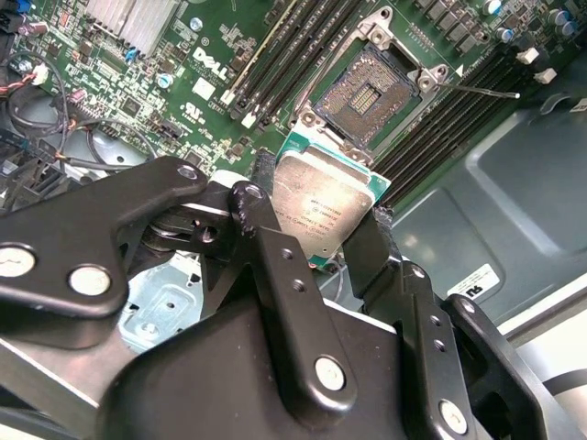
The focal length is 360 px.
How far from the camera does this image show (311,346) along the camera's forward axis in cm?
6.7

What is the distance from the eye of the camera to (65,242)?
0.067 metres

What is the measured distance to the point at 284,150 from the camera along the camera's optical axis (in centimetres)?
14.3

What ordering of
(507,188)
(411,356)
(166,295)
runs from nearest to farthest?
(411,356) < (507,188) < (166,295)

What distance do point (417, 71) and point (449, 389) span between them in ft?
0.748

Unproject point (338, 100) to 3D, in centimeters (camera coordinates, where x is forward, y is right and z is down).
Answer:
(26.0, 3.3, -8.5)

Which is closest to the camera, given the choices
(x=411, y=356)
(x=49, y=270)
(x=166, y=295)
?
(x=49, y=270)

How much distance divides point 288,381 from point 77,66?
0.281 m

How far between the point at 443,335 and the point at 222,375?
0.058m

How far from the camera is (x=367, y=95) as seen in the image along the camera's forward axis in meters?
0.259

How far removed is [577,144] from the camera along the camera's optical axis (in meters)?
0.211

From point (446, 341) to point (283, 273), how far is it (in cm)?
4.5

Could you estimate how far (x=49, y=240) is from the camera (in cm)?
6.6

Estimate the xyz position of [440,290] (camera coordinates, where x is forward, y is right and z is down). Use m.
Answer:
(0.229, 0.094, 0.046)

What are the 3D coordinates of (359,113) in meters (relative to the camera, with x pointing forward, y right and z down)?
(0.265, 0.049, -0.077)

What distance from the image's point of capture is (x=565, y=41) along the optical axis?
238 mm

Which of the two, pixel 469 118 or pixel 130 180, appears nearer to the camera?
pixel 130 180

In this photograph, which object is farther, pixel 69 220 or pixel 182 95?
pixel 182 95

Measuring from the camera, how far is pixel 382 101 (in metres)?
0.260

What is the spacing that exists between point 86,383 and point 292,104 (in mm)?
236

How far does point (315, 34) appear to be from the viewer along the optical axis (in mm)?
238

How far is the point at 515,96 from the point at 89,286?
0.292 m

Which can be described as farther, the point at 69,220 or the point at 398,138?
the point at 398,138
